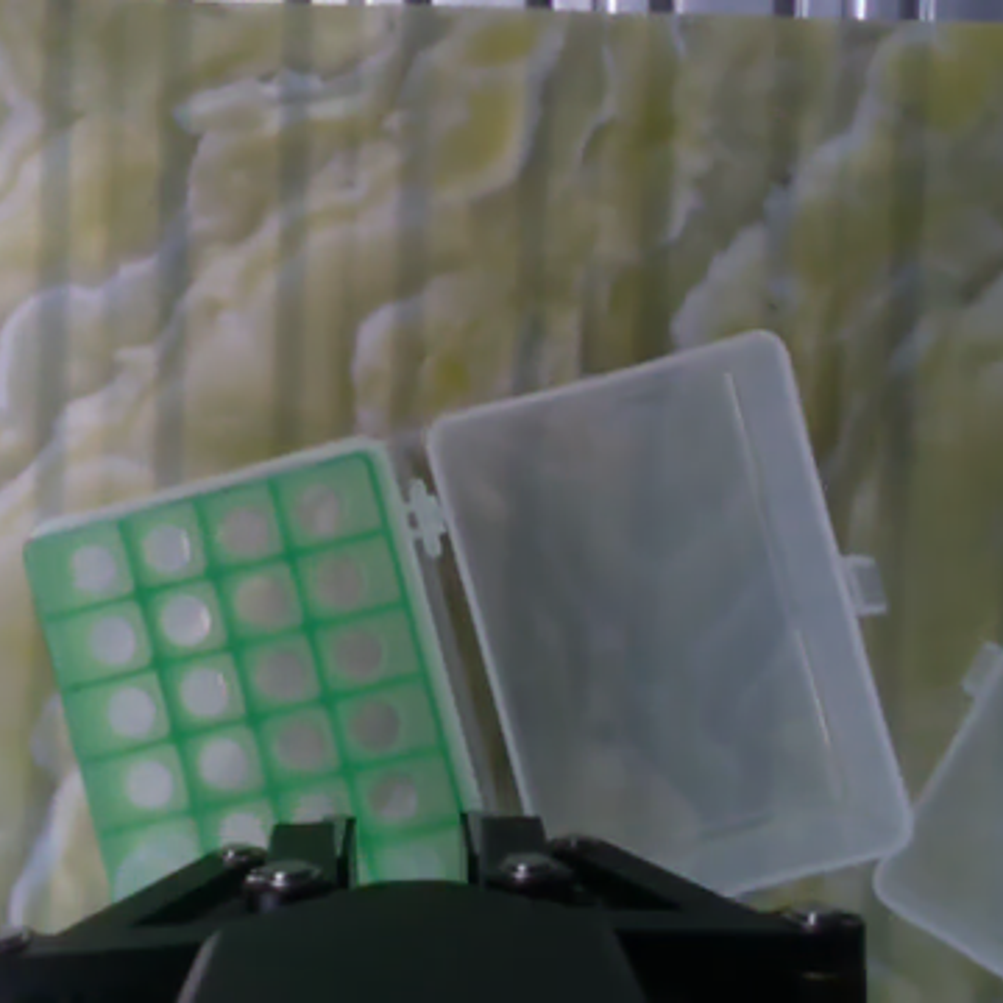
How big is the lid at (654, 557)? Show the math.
Real span ~ 17.5 cm
Edge pixels: (605, 376), (744, 889)
Span in pixels = sqrt((744 - 605)**2 + (889 - 376)**2) = 531 px
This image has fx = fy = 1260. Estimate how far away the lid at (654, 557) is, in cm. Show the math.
Distance from the camera = focal length * real span / span in pixels = 1260 * 17.5 / 531 = 41.5 cm
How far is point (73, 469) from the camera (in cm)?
42.5
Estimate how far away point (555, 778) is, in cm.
41.8
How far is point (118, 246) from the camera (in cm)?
42.2
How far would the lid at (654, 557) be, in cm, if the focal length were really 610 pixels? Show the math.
Distance from the camera = focal length * real span / span in pixels = 610 * 17.5 / 531 = 20.1 cm
